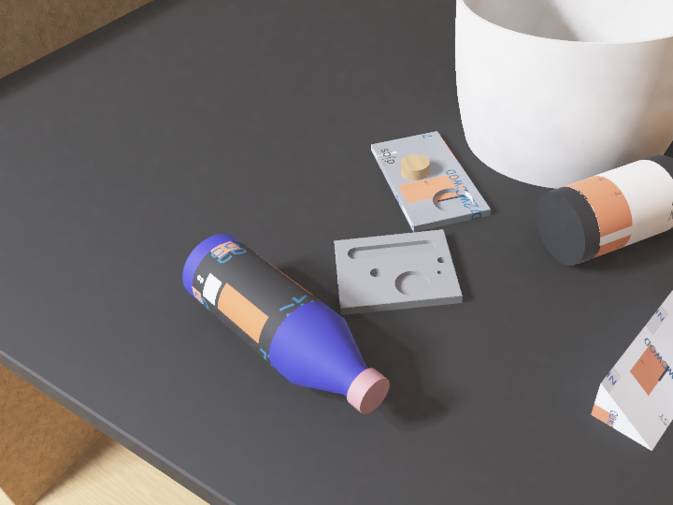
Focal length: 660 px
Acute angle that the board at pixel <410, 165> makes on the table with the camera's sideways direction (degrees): 77
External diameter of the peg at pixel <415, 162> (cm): 3
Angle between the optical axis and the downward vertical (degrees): 48
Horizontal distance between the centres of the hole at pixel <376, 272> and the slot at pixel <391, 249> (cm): 3
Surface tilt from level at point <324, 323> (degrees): 28
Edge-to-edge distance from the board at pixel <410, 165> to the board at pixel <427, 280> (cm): 1
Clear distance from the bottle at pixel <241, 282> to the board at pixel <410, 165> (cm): 15
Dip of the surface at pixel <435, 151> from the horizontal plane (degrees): 0
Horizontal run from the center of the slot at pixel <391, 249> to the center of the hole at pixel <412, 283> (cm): 5
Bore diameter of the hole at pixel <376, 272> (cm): 1
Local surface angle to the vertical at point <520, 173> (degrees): 14
